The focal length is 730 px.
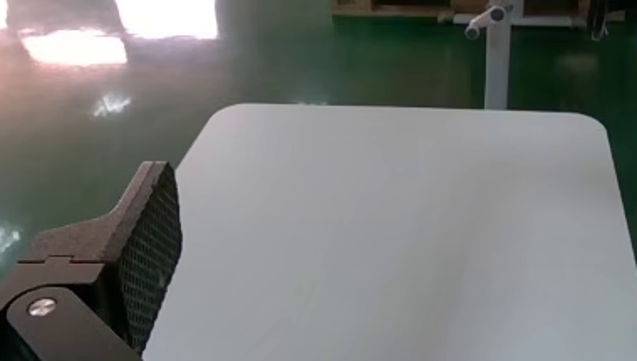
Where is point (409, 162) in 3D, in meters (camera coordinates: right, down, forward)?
(0.112, -0.023, 0.886)

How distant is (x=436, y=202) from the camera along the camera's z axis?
824 millimetres

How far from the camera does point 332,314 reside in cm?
69.1

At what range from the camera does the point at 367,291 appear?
2.340 feet

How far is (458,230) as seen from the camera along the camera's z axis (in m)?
0.779

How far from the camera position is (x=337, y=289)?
0.719 metres

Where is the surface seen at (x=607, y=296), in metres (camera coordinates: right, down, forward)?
(0.276, 0.110, 0.688)

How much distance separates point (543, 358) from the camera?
2.063ft

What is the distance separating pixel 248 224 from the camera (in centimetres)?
80.4

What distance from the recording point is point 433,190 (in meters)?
0.840

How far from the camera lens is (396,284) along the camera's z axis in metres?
0.716
